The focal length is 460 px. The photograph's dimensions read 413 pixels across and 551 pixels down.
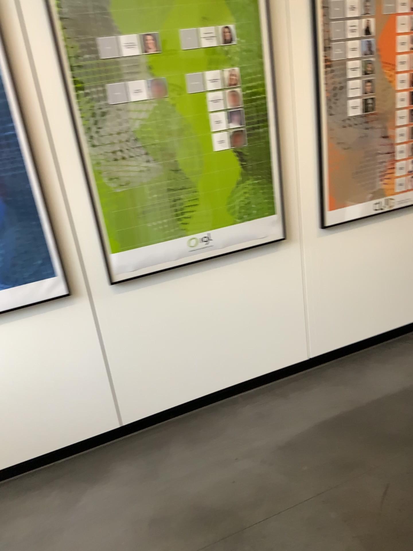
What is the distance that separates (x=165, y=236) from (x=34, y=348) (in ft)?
2.54

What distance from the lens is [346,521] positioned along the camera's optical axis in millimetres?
1756

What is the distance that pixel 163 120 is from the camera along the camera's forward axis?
6.42 feet

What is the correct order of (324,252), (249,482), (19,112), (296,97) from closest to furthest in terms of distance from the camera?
1. (19,112)
2. (249,482)
3. (296,97)
4. (324,252)

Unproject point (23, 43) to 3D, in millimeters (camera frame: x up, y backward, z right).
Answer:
(839, -1704, -674)

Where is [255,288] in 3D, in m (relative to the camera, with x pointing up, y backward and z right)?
(-0.10, -2.42, 0.27)

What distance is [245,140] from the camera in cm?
212

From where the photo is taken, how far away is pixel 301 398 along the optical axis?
246 cm

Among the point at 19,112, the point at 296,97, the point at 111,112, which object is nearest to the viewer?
the point at 19,112

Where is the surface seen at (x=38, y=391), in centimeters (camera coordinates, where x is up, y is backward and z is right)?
(-57, -213, -77)

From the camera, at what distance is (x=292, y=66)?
2.13m

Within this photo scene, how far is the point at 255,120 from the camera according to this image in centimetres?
212

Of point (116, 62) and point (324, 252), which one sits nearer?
point (116, 62)

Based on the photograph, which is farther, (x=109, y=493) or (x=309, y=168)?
(x=309, y=168)

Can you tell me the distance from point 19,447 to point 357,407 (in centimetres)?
166

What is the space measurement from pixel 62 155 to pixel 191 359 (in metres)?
1.19

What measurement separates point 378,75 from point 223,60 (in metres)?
0.85

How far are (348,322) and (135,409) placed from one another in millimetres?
1333

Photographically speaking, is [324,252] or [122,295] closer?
[122,295]

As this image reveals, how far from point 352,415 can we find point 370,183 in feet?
3.99

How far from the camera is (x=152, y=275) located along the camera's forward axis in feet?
7.14

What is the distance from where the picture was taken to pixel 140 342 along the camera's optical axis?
7.40 ft

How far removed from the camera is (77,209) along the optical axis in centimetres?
196
